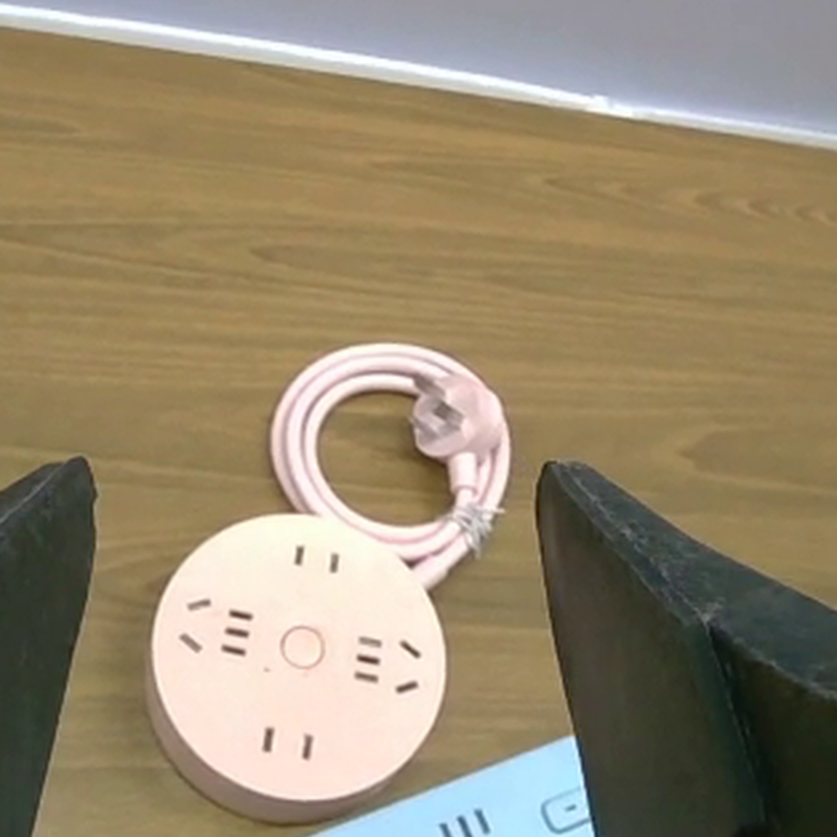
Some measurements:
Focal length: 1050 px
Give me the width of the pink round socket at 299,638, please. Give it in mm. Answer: 98mm
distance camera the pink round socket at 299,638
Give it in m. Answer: 0.352m
